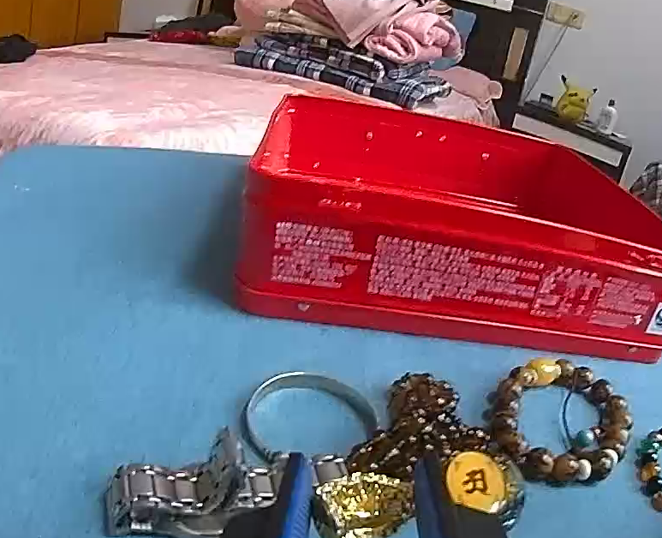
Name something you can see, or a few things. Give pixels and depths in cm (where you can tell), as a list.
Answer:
- silver bangle [305, 382]
- steel watch [172, 498]: 13.5 cm
- small gold ring [360, 511]
- amber pendant [478, 482]: 16.1 cm

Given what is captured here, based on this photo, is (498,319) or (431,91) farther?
(431,91)

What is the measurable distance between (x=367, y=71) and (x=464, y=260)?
4.160ft

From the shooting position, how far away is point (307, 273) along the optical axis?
0.771 feet

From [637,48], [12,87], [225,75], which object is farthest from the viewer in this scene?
[637,48]

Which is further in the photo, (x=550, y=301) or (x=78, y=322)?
(x=550, y=301)

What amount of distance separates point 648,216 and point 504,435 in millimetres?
209

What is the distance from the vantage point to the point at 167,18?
3.048m

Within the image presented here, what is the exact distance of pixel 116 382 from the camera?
0.189 meters

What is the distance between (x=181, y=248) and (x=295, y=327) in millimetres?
98

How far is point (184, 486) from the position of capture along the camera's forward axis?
14.0 cm

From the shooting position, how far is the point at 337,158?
43.8cm

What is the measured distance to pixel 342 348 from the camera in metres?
0.232

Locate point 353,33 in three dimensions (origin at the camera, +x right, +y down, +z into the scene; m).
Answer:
(0.051, -0.638, 1.326)

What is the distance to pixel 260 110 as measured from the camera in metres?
0.945

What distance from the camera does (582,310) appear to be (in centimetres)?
24.4

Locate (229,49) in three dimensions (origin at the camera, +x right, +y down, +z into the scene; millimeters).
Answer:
(-447, -965, 2134)

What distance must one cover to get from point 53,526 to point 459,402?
6.34 inches
